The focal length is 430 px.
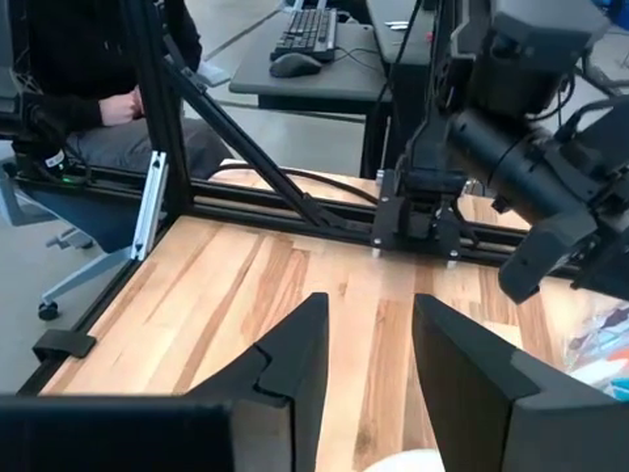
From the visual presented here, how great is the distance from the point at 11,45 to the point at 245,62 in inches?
20.59

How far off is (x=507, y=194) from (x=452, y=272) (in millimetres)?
310

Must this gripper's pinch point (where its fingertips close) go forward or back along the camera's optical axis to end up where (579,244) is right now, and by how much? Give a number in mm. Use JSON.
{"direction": "forward", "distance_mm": 107}

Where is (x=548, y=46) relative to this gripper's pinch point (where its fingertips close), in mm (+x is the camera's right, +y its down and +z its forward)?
(118, -126, 126)

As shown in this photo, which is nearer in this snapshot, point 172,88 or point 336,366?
point 336,366

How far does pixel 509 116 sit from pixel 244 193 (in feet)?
1.556

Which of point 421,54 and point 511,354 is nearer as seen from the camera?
point 511,354

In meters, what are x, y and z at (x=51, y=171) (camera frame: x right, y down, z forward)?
(-0.425, -0.105, 0.702)

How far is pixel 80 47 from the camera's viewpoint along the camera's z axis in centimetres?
93.9

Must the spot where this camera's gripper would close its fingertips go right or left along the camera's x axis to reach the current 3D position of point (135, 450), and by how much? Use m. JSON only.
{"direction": "left", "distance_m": 0.030}

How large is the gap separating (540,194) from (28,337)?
5.635 ft

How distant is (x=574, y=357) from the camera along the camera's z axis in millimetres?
461

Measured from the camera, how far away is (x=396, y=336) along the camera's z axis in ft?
1.634

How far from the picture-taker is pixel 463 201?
0.704 m

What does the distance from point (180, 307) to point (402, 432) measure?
29.4cm

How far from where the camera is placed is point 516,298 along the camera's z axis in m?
0.237

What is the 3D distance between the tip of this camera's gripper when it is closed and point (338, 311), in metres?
0.425

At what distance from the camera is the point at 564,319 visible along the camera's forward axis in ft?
1.716

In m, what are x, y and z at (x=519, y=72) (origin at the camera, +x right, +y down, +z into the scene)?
(0.124, -0.099, 0.253)

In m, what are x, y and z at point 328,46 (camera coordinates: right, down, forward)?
(0.035, -0.469, 1.053)

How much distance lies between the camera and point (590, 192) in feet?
0.831

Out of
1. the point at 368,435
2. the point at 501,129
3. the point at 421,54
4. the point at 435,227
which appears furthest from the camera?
the point at 421,54

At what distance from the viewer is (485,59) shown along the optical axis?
0.264 m

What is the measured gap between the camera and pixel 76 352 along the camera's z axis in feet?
1.528

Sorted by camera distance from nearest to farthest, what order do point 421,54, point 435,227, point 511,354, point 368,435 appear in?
point 511,354 → point 368,435 → point 435,227 → point 421,54

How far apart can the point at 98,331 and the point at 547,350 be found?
1.705ft

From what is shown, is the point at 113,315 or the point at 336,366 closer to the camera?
the point at 336,366
